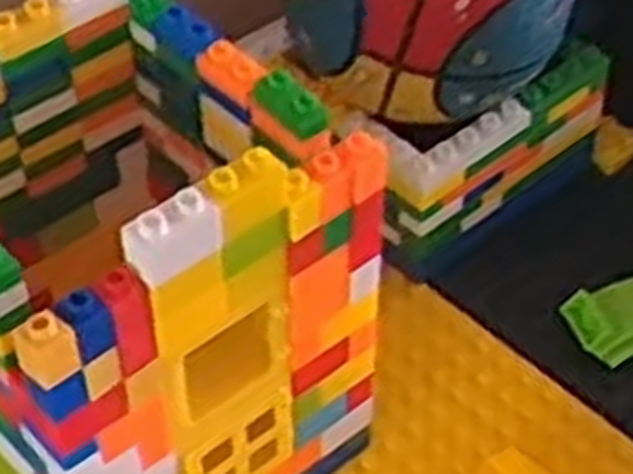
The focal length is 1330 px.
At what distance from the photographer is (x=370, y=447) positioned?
64.7 cm

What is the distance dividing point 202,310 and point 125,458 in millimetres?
67

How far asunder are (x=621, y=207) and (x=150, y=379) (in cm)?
37.8

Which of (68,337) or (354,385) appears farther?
(354,385)

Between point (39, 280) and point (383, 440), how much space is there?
186 mm

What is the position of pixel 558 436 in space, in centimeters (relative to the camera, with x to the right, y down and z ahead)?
(11.9, 9.8, 64.8)

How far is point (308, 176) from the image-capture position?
514 millimetres

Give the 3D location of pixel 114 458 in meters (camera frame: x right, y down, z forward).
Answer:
(-0.078, 0.085, 0.508)

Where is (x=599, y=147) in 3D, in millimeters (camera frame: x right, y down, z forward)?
(164, -52, 778)

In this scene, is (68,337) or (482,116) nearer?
(68,337)

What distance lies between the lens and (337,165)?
1.697 ft

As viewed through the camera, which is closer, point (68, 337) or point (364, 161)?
point (68, 337)

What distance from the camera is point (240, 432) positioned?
1.882ft

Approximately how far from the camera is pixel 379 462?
642 mm

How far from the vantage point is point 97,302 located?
0.463 m

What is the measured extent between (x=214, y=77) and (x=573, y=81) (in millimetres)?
263

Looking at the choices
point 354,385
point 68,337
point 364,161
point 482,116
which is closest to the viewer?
point 68,337

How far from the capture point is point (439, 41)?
0.661m

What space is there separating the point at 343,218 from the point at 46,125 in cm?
16.3

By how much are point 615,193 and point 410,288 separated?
141mm

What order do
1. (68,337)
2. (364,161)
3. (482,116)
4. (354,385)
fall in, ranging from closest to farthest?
(68,337), (364,161), (354,385), (482,116)

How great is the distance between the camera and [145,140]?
64.5 centimetres

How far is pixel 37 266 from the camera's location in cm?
65.2
